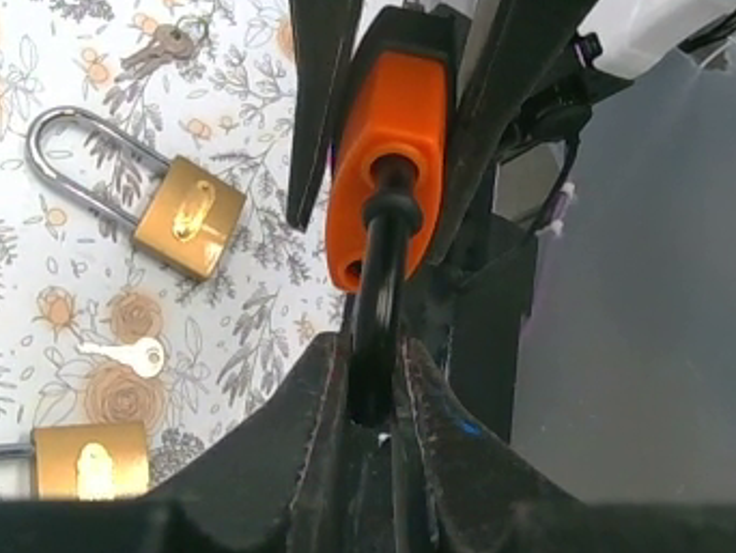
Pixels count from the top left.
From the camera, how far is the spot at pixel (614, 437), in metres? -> around 0.587 m
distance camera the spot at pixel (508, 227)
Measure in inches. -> around 23.2 in
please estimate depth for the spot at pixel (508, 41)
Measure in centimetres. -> around 15.2 cm
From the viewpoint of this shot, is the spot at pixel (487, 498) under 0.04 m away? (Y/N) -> N
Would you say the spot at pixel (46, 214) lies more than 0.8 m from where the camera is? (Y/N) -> N
